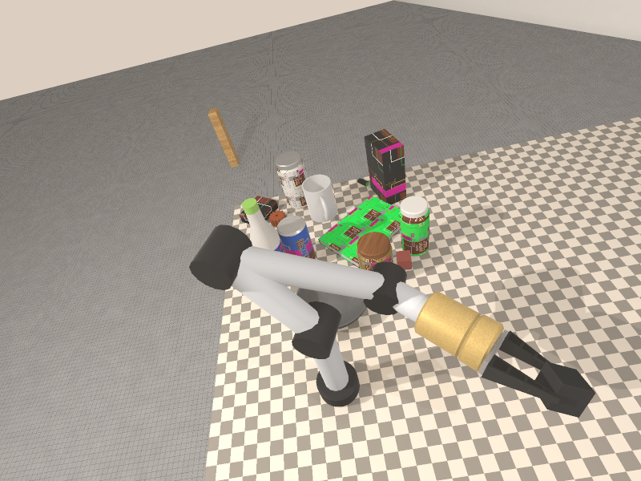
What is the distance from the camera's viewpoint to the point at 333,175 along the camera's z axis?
2.354 meters

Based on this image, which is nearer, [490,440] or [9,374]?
[490,440]

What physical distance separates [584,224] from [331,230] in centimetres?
56.5

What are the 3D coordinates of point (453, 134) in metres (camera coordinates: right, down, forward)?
(0.845, -0.676, 2.406)

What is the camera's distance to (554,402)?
0.436 meters

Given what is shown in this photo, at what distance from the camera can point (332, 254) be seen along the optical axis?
915 mm

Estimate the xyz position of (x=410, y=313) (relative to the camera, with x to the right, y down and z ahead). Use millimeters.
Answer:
(130, 105, 545)

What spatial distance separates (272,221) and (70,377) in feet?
4.529

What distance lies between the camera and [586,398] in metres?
0.438

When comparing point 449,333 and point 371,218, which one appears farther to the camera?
point 371,218

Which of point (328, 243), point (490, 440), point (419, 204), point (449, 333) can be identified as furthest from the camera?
point (328, 243)

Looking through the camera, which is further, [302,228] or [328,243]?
[328,243]

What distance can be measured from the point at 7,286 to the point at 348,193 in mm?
2305

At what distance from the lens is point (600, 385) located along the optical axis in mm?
605

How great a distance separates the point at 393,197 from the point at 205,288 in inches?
49.70

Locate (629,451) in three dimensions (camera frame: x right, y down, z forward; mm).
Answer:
(441, 301, 539)

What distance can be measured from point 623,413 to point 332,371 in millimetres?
444

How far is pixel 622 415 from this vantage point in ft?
1.872

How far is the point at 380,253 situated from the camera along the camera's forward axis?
741 millimetres

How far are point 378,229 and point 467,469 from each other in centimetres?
51.8

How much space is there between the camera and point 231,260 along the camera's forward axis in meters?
0.455

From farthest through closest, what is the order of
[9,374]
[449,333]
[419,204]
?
[9,374] → [419,204] → [449,333]

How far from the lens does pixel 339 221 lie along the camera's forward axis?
0.968 meters
